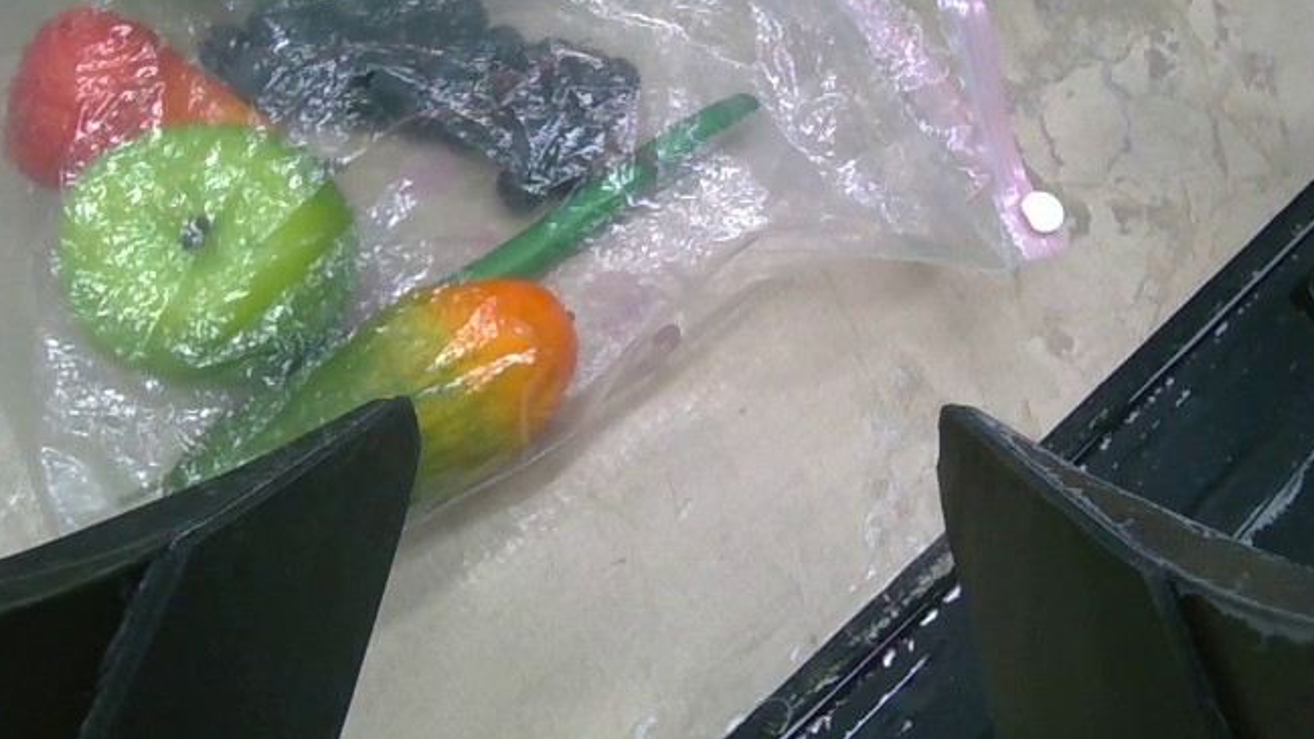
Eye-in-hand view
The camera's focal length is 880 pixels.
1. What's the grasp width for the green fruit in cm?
7.6
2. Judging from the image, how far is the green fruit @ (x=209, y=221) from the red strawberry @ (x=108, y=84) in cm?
5.5
